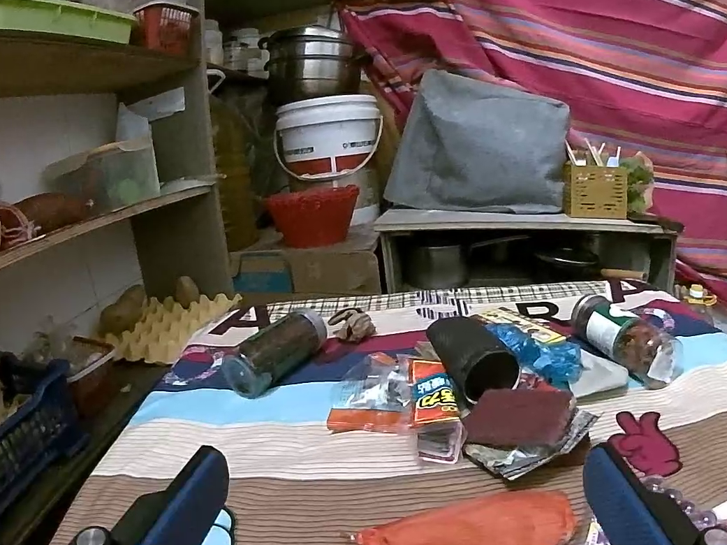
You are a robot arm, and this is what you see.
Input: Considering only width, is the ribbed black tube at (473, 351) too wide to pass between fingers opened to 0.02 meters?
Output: Yep.
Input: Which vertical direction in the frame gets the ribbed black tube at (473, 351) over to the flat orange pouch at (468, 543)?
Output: Down.
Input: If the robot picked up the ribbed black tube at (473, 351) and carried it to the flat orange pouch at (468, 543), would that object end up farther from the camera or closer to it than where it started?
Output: Closer.
